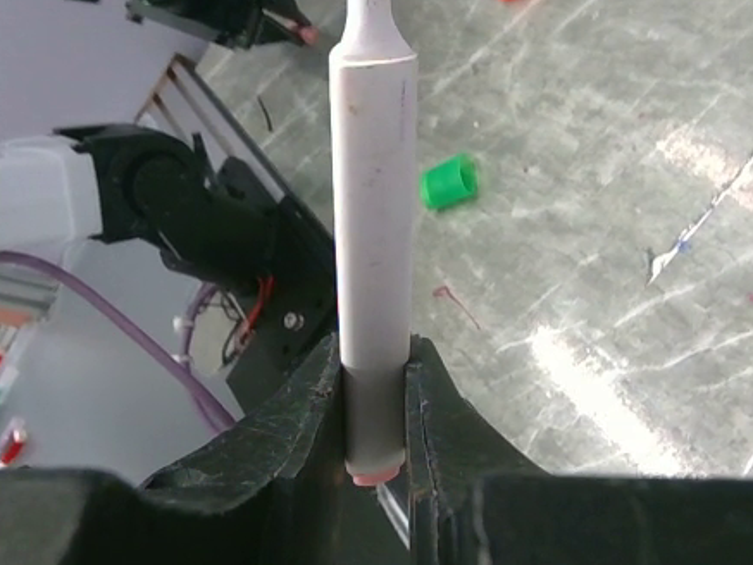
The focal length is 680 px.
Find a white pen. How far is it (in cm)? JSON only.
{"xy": [374, 66], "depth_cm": 9.6}
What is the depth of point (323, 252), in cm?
45.5
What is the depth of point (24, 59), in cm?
61.6
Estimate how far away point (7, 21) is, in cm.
59.0
